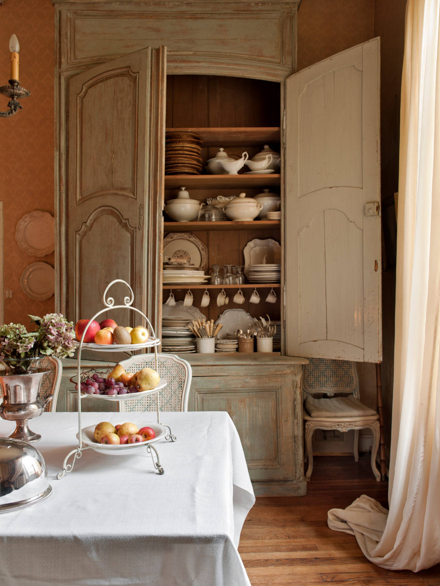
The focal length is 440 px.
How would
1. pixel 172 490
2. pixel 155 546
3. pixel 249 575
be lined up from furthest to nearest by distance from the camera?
pixel 249 575 → pixel 172 490 → pixel 155 546

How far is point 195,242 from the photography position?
3297 mm

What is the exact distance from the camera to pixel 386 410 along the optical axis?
3.09 meters

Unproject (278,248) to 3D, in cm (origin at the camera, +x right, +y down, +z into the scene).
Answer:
(43, -33, 324)

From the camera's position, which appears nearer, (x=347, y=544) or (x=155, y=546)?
(x=155, y=546)

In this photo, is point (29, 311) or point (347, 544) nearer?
point (347, 544)

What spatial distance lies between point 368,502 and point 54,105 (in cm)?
310

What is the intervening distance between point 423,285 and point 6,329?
1.57 metres

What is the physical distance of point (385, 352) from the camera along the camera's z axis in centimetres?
306

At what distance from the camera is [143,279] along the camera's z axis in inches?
100

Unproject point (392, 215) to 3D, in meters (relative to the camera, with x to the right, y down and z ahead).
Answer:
(1.13, -0.51, 2.89)

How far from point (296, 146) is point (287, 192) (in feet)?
0.95

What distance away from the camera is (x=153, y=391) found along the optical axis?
1382 millimetres

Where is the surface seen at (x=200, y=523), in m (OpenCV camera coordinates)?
(-0.04, 0.50, 0.96)

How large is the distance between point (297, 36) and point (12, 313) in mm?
2991

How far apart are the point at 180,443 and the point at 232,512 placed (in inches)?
14.9

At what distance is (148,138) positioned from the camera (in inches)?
99.9

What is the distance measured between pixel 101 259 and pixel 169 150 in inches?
35.8

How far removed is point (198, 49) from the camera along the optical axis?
278 centimetres

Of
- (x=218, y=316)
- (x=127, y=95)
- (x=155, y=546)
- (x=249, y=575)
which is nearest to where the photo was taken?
(x=155, y=546)

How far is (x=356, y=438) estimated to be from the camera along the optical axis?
3.05 m

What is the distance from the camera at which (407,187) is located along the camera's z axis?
6.56 feet

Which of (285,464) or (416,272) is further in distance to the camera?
(285,464)
